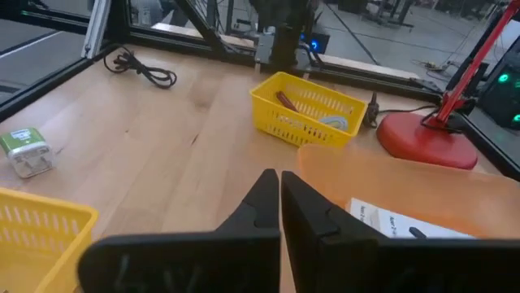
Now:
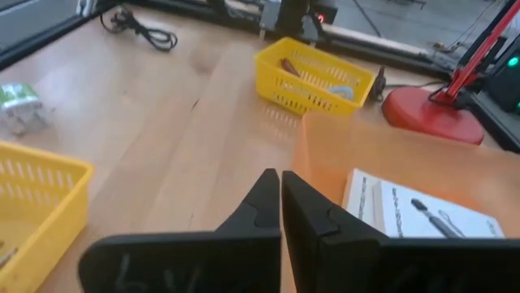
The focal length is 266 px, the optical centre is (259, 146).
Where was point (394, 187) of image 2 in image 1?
[392, 216]
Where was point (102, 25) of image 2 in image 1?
[106, 66]
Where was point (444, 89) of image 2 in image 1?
[435, 114]
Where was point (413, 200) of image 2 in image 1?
[411, 229]
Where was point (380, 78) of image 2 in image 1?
[373, 105]
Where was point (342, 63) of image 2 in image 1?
[335, 94]
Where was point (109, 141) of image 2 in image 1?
[112, 180]
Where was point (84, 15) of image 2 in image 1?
[89, 57]
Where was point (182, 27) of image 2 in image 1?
[181, 64]
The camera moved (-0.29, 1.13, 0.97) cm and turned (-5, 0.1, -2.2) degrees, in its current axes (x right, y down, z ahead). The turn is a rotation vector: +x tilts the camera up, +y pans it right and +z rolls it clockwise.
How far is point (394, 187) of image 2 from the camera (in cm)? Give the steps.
Same point in image 1: (392, 216)
Lens distortion: small
Without the rotation = (392, 216) rotated by (5, -0.1, 2.2) degrees = (387, 197)
Parallax in y = 197 - 187 = 10 px
Pixels from centre = 197 - 146 = 51 px
Depth = (focal length × move down - pixels from centre × move ahead) / parallax = (266 × 1.13 - 51 × 0.97) / 10 = (300.58 - 49.47) / 10 = 251.11 / 10 = 25.1 cm
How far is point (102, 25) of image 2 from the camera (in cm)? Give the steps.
Same point in image 1: (106, 66)
Lens distortion: small
Without the rotation = (106, 66) rotated by (5, -0.1, 2.2) degrees = (104, 34)
Parallax in y = 34 - 25 = 9 px, too small to triangulate
Depth ≈ 44.9 cm
